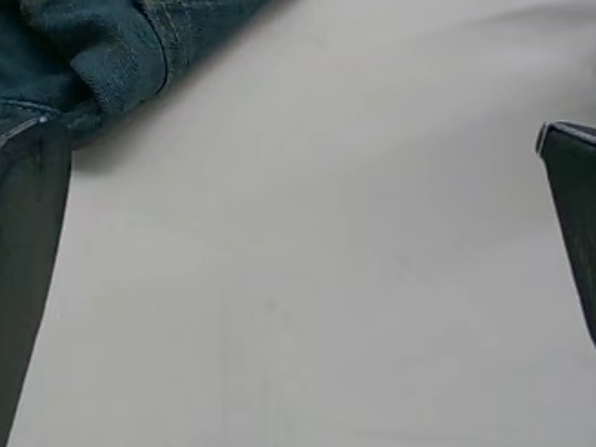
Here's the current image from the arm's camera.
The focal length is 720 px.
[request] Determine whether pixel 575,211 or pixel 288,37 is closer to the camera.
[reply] pixel 575,211
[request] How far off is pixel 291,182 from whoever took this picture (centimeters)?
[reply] 24.5
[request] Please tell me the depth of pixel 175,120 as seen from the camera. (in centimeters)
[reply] 26.0
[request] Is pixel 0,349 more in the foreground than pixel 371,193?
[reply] Yes
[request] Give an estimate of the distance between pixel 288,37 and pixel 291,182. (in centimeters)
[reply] 9.3
